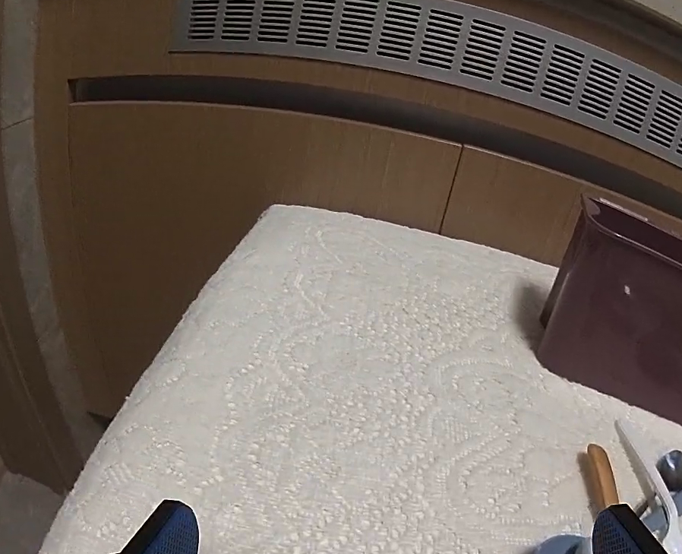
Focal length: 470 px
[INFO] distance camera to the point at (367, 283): 33.9 cm
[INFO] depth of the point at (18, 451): 61.0 cm
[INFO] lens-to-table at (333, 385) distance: 24.3 cm
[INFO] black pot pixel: no black pot in view
